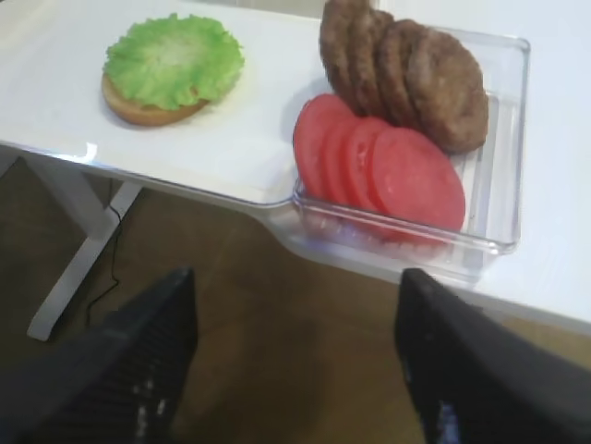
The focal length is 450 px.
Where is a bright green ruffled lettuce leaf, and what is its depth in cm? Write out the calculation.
Pixel: (173, 57)
Edge pixels: (103, 73), (241, 50)
Span in the image = √((241 - 103)² + (73 - 50)²) = 140 px
Physical span ≈ 11.9 cm
Distance from the camera = focal length × physical span / span in the image = 450 × 11.9 / 140 = 38.2 cm
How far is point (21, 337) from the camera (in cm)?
117.0
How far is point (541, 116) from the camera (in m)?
0.370
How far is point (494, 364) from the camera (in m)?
0.071
